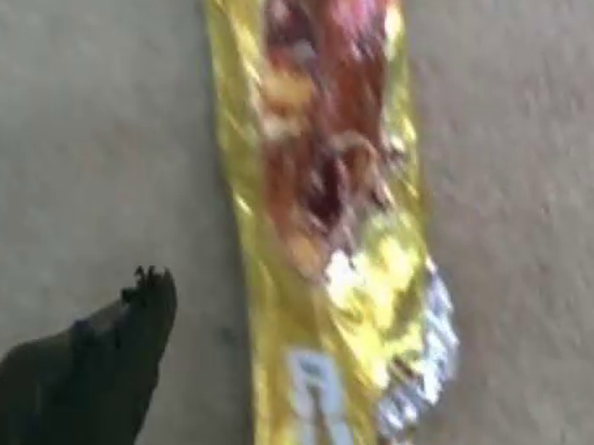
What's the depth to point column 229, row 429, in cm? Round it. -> That's 19cm.
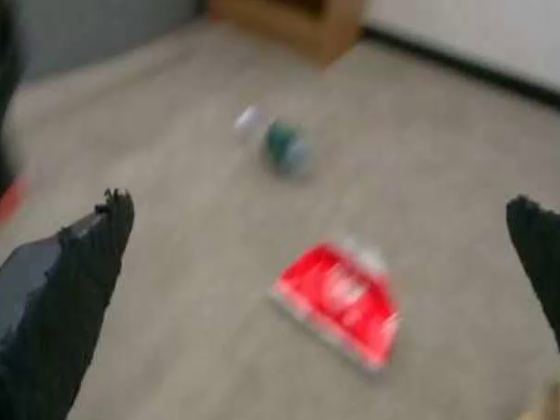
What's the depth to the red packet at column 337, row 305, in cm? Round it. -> That's 58cm.
